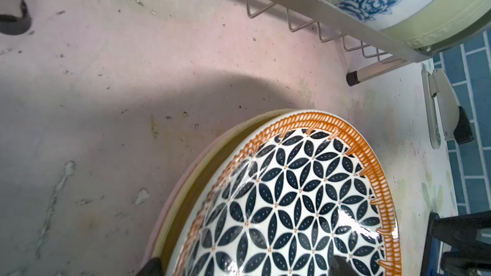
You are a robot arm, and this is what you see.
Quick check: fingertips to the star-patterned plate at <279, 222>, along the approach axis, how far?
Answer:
Something like 0.062 meters.
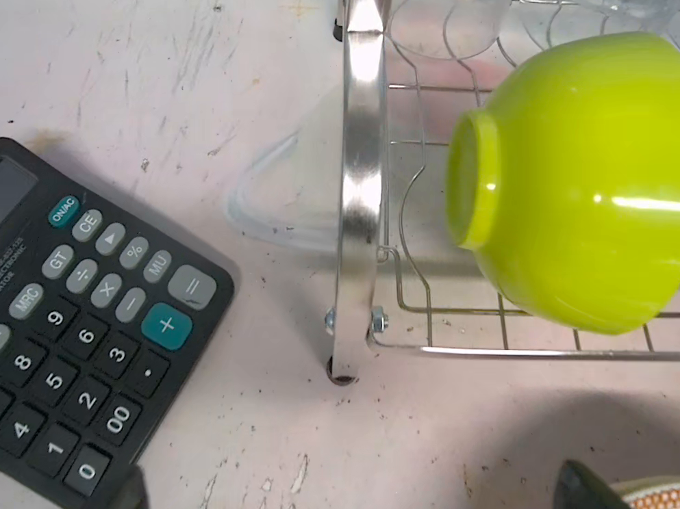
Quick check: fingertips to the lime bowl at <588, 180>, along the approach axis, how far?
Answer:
Something like 0.065 meters.
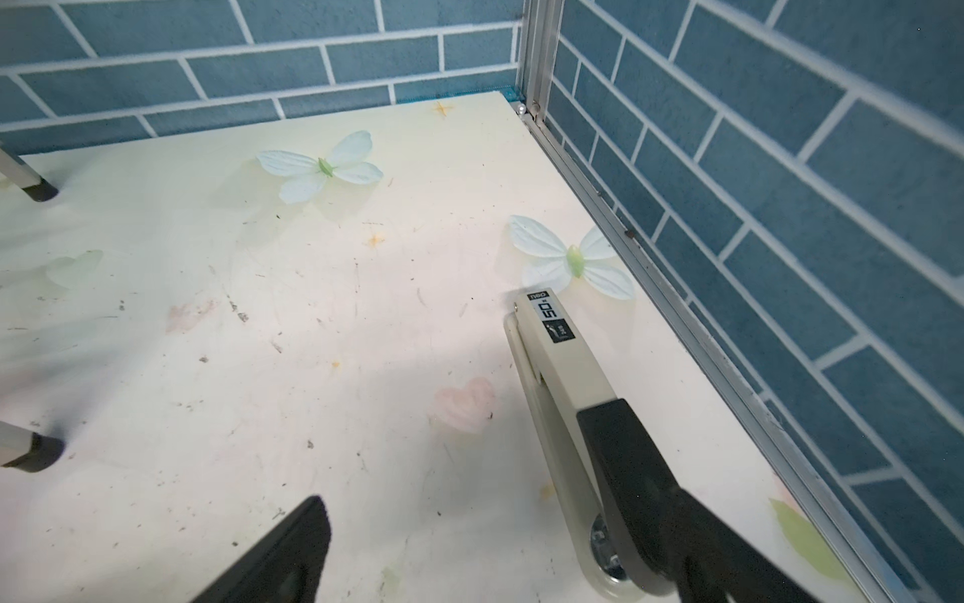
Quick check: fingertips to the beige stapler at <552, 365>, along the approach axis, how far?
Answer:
Something like 0.082 meters.
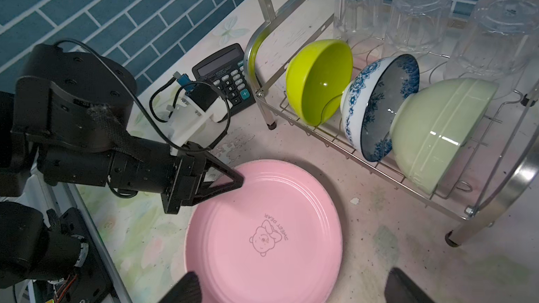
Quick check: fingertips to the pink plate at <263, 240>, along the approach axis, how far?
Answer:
Something like 0.173 meters.
